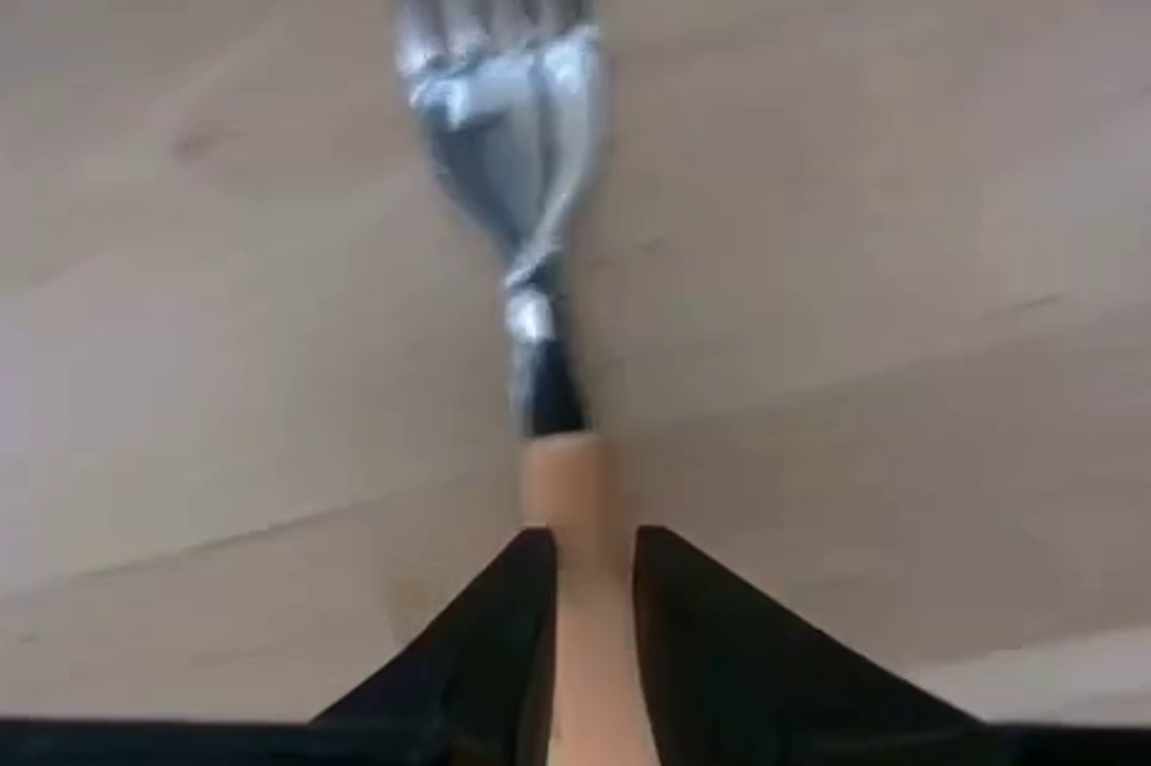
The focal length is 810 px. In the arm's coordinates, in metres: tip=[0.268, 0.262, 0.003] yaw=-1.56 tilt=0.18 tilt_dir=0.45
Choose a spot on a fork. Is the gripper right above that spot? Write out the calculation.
Fork: at (532, 149)
Spot straight below the gripper: (587, 567)
Offset right in the image ≈ -0.007 m
Offset up in the image ≈ 0.054 m
Image right, in the arm's axes = (cos(yaw), sin(yaw)) = (cos(-1.56), sin(-1.56)) = (0.011, -1.000)
Image up, in the arm's axes = (-sin(yaw), cos(yaw)) = (1.000, 0.011)
Move = offset right × image right + offset up × image up = -0.007 × (0.011, -1.000) + 0.054 × (1.000, 0.011) = (0.054, 0.008) m
Goal = tip + move = (0.268, 0.262) + (0.054, 0.008) = (0.322, 0.270) m
Length of the move = √(0.054² + 0.008²) = 0.055 m
Lined up (within 0.02 m)? 0.055 ≥ 0.02, so no
